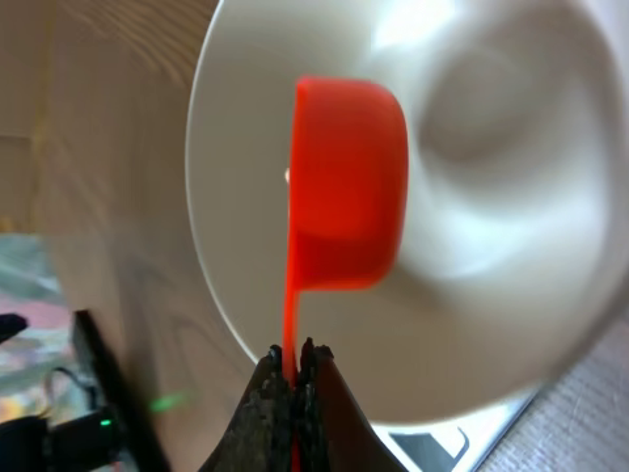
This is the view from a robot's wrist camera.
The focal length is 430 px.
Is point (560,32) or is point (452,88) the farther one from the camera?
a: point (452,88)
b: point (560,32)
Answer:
a: point (452,88)
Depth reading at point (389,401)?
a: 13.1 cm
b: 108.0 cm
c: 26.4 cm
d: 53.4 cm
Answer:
a: 13.1 cm
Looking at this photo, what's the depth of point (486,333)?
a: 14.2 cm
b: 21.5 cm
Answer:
a: 14.2 cm
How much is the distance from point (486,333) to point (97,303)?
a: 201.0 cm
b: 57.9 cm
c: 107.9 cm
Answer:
b: 57.9 cm
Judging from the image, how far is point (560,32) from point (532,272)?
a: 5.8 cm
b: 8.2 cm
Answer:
b: 8.2 cm
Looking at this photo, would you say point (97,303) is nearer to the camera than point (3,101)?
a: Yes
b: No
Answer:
a: Yes
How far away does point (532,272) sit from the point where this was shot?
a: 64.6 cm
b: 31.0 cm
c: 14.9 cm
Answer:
c: 14.9 cm
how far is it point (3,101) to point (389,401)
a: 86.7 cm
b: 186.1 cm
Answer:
a: 86.7 cm
